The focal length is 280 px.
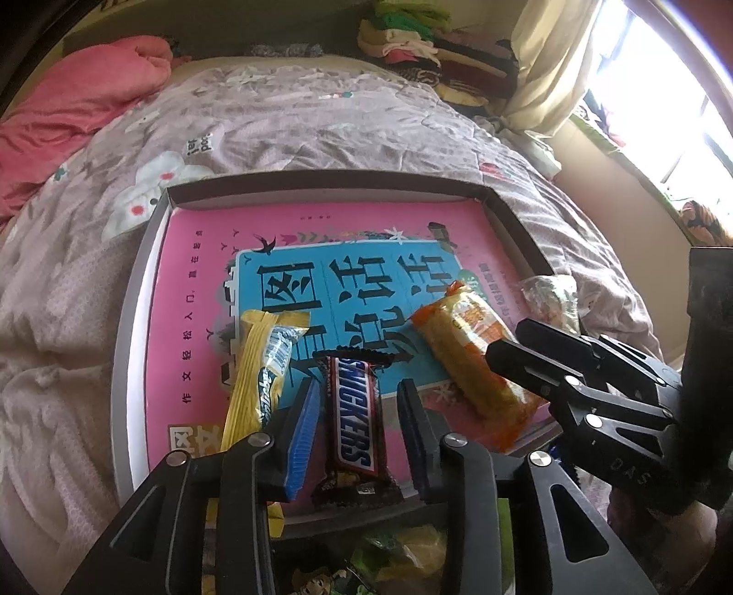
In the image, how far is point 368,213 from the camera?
225 mm

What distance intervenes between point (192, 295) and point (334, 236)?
0.110m

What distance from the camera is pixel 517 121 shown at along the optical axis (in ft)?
3.620

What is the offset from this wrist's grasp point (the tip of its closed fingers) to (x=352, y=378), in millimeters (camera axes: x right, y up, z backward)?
(-4, 4, -2)

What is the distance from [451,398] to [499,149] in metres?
0.559

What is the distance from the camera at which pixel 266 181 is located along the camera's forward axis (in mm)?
197

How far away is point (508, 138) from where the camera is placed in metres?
1.075

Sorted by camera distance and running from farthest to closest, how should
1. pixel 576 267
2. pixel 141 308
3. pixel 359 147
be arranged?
pixel 359 147 → pixel 576 267 → pixel 141 308

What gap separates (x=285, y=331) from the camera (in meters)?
0.137

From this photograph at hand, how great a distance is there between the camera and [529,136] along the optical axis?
3.282 feet

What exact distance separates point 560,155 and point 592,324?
62.33 inches

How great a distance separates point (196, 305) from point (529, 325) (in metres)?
0.213

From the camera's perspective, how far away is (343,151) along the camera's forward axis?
307mm

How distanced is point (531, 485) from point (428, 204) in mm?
242

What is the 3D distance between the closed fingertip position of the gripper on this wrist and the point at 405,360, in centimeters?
4.3

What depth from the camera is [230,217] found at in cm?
19.5

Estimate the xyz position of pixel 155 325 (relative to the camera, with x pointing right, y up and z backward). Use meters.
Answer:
(-0.126, -0.007, -0.140)

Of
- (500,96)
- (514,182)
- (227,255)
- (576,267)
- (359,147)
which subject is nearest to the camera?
(227,255)

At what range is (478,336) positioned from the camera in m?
0.153

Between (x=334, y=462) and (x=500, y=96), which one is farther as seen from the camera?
(x=500, y=96)

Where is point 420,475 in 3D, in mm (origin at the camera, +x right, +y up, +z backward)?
(17, -47, -72)

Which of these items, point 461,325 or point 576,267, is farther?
point 576,267

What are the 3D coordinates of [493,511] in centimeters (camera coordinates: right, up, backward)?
(3.1, -4.6, -4.9)

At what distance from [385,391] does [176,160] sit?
1.035 ft

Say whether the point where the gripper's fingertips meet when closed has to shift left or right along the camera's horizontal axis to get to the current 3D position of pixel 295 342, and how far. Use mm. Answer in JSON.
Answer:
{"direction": "left", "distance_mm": 34}

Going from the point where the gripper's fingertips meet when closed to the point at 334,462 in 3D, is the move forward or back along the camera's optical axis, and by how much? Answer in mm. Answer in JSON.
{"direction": "back", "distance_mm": 19}
